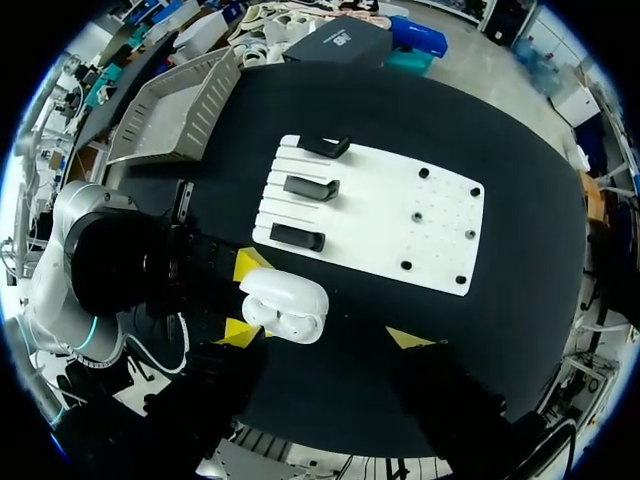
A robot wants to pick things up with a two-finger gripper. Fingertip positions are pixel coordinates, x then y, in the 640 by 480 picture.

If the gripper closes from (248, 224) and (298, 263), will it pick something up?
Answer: No

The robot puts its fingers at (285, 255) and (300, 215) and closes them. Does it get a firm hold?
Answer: Yes

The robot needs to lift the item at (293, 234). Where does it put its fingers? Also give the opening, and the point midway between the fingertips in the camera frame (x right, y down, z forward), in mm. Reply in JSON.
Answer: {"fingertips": [[297, 254], [305, 221]], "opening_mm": 42, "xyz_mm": [-28, -16, 255]}

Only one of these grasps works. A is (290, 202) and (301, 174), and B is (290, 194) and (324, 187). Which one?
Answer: A

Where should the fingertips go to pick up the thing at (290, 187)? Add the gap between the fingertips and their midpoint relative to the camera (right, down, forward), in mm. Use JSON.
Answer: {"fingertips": [[309, 208], [317, 176]], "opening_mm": 42, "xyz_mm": [-13, -73, 254]}

